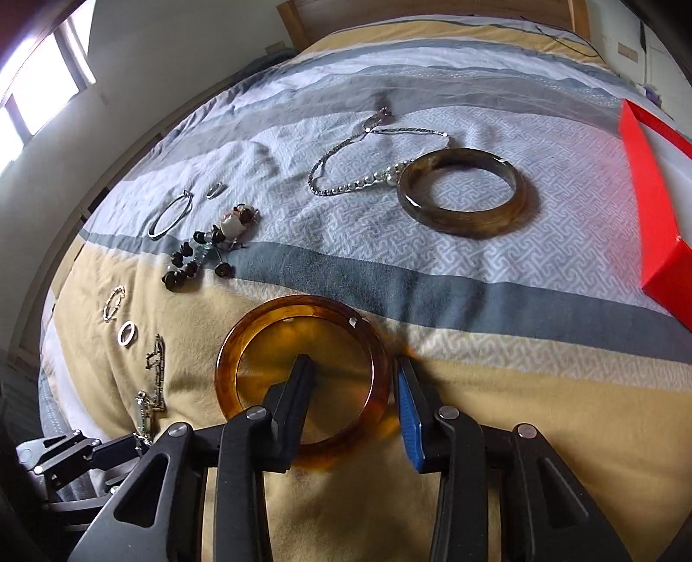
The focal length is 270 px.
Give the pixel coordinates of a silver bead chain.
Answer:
[358, 172]

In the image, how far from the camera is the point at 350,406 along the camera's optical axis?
93 millimetres

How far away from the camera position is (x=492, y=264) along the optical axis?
10.3 cm

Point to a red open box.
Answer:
[652, 185]

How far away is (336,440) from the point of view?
8.2 cm

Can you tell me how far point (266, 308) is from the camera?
0.116 m

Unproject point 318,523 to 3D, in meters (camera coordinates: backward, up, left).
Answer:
(-0.065, -0.078, 0.012)

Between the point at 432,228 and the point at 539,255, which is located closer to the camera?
the point at 539,255

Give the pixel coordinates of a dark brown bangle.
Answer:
(462, 192)

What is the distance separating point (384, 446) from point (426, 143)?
185mm

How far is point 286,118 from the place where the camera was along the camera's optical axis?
27.8 cm

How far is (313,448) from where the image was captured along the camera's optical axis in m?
0.081

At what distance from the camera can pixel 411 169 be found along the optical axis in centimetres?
14.8

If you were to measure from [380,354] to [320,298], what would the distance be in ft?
0.118

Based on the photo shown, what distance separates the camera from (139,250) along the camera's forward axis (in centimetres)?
22.0

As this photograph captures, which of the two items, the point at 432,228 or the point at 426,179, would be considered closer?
the point at 432,228

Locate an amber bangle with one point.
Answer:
[302, 320]

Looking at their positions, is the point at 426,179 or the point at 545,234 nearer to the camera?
the point at 545,234

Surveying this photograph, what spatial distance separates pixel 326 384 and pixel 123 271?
26.7 cm

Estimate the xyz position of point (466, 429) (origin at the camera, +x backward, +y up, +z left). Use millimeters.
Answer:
(-67, -40, -34)

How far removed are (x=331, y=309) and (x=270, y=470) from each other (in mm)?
67
